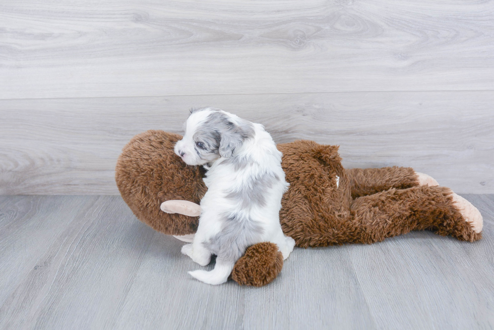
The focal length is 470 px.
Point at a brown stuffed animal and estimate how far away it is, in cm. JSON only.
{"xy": [304, 203], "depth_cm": 80.5}
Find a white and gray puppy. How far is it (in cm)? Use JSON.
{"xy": [234, 190], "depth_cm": 72.3}
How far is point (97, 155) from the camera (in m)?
0.961
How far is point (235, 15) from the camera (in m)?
0.839
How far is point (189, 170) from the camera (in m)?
0.784
